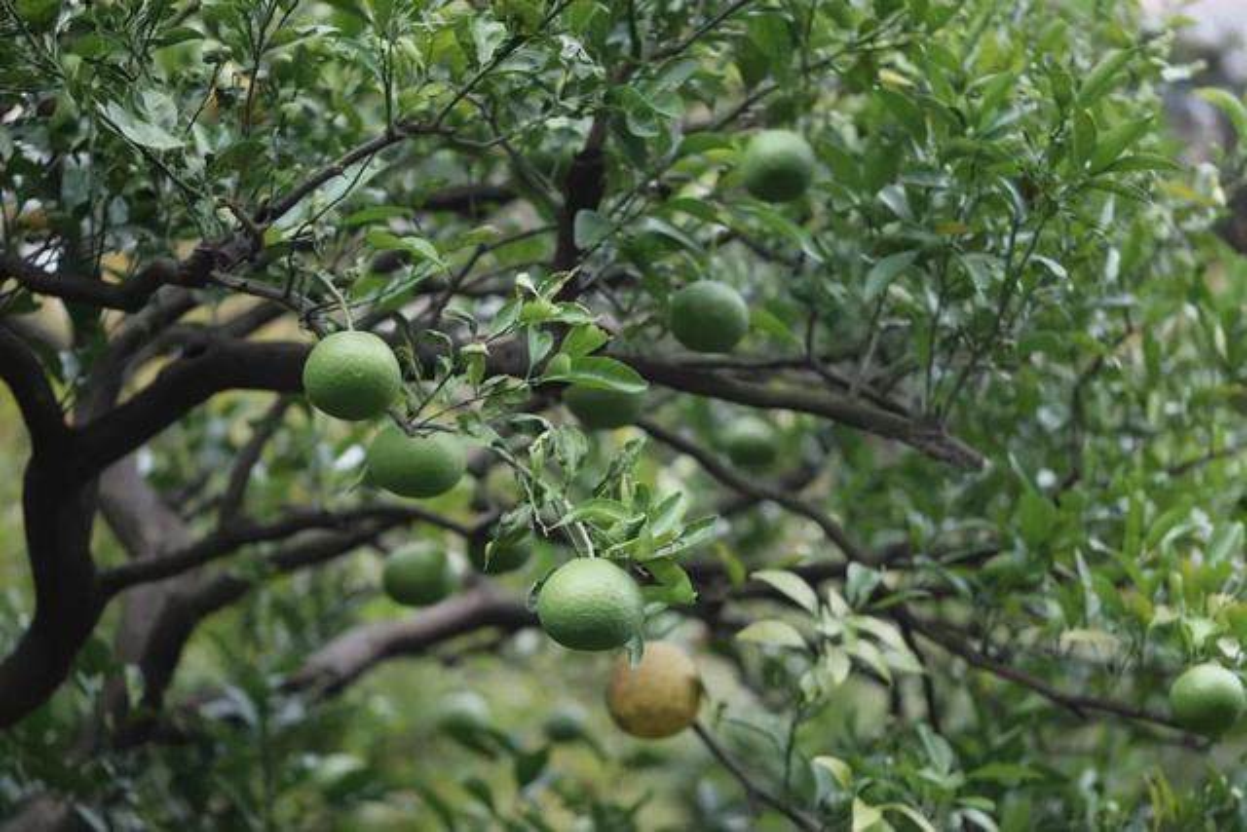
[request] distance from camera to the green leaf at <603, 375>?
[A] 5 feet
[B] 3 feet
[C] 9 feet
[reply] A
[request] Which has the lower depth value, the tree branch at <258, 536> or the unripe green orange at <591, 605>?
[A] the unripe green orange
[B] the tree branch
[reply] A
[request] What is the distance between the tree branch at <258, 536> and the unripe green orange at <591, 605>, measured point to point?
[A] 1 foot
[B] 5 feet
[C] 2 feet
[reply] C
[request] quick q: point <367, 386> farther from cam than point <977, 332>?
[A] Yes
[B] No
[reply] B
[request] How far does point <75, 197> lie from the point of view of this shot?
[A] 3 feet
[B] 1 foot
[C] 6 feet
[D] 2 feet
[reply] C
